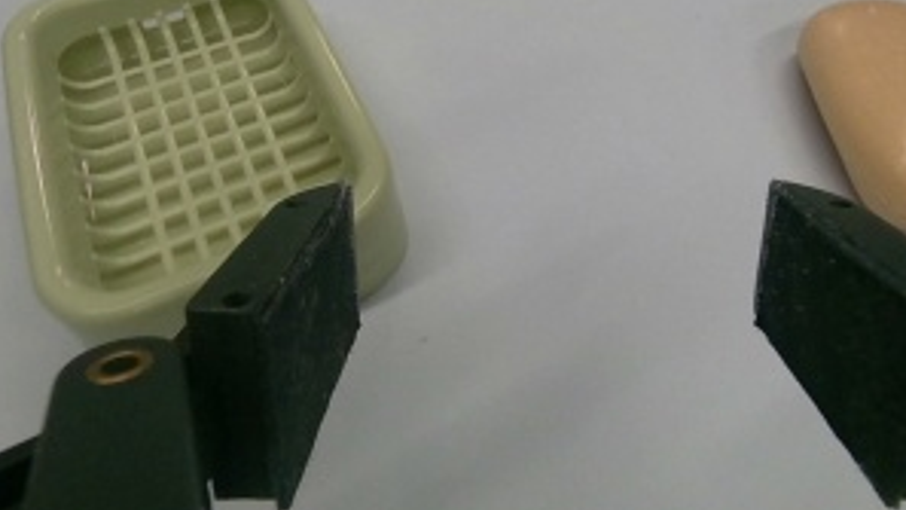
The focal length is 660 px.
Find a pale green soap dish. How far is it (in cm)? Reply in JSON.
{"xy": [190, 114], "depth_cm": 19.4}
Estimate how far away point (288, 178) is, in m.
0.180
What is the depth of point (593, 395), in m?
0.165
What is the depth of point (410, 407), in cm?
16.2
